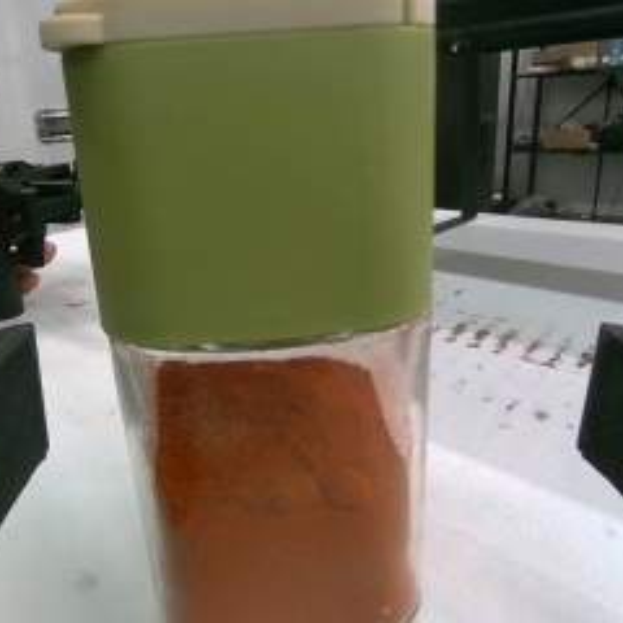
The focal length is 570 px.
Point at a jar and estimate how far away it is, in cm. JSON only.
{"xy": [268, 323], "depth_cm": 9.1}
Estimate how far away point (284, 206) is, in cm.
8.6
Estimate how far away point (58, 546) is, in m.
0.155
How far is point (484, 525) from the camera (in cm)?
15.0
